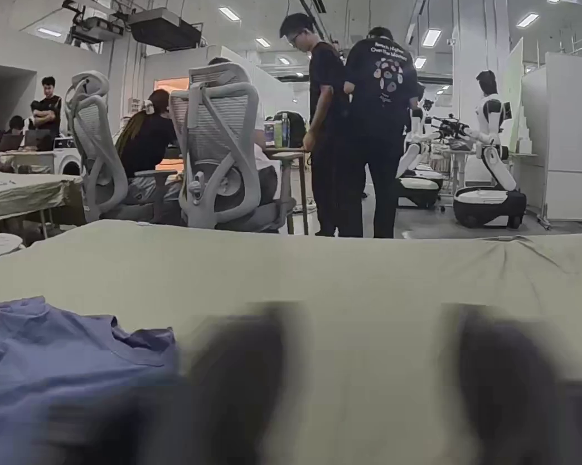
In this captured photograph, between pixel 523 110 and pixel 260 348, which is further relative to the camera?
pixel 523 110

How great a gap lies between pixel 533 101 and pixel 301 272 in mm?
3416

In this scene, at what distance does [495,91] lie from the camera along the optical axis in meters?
2.32

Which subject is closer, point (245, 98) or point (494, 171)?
point (245, 98)

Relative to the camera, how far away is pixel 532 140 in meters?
2.59

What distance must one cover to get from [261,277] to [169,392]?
39.9 cm

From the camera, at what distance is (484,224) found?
8.458 feet

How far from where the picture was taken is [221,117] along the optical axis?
127.9 cm

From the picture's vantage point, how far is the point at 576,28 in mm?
3895

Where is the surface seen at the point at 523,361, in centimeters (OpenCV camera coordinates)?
(31.2, 20.4, 35.0)

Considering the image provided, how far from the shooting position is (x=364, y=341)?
0.47m

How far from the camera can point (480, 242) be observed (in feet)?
2.85

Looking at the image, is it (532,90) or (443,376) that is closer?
(443,376)

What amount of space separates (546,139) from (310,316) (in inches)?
122.05

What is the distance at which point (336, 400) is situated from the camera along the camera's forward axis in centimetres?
35.8

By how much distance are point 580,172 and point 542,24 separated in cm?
504.0

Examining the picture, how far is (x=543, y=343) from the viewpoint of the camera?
14.52 inches

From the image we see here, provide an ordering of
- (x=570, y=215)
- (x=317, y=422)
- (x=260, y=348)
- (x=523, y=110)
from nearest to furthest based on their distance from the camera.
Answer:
(x=317, y=422), (x=260, y=348), (x=570, y=215), (x=523, y=110)

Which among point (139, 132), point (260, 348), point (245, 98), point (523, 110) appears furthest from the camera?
point (523, 110)

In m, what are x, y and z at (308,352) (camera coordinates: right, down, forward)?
(0.018, 0.179, 0.458)

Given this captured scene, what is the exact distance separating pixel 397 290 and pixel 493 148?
2.61 m

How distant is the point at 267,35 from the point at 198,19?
5.617ft

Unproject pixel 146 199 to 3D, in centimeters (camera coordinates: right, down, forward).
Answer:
(-78.9, -14.9, 163.3)
